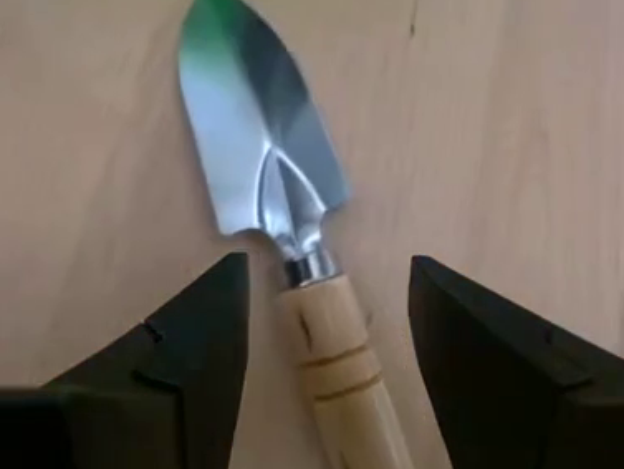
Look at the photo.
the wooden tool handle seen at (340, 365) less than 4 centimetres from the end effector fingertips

Yes

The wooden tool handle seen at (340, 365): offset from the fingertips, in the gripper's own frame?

Right: 0.2 centimetres, down: 2.5 centimetres and forward: 0.5 centimetres

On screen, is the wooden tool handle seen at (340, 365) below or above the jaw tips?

Below

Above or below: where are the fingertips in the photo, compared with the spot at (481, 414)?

Above

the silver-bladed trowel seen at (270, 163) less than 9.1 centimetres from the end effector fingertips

Yes

